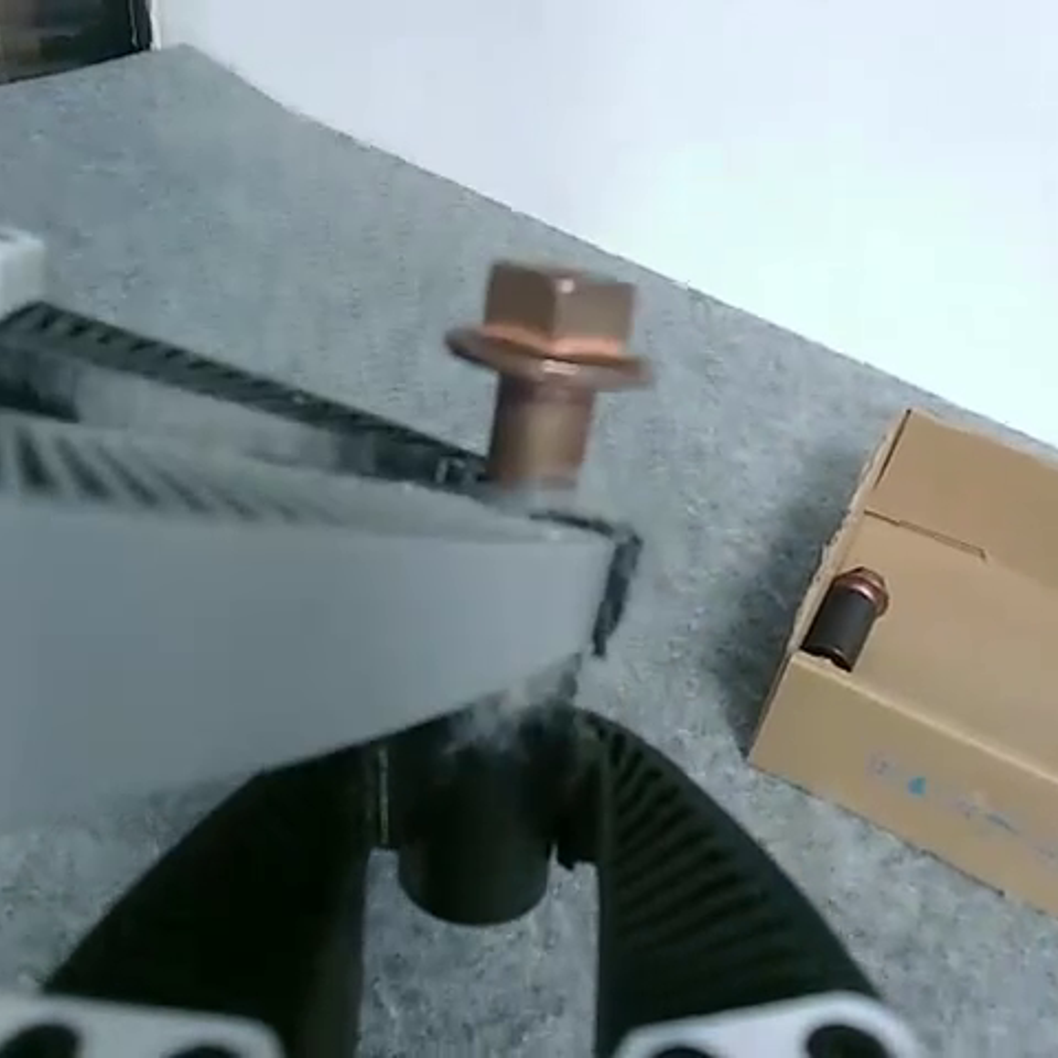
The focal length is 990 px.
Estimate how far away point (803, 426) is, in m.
0.47
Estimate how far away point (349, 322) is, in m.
0.49
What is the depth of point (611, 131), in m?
0.53
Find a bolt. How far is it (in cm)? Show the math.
Location: (552, 331)
Edges: (531, 268), (571, 485)
Span in pixels = √((571 − 531)² + (485 − 268)²) = 221 px
True span ≈ 2.4 cm
Distance from the camera = focal length × true span / span in pixels = 990 × 2.4 / 221 = 10.8 cm
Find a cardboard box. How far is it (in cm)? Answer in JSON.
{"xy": [1052, 589], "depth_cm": 39.3}
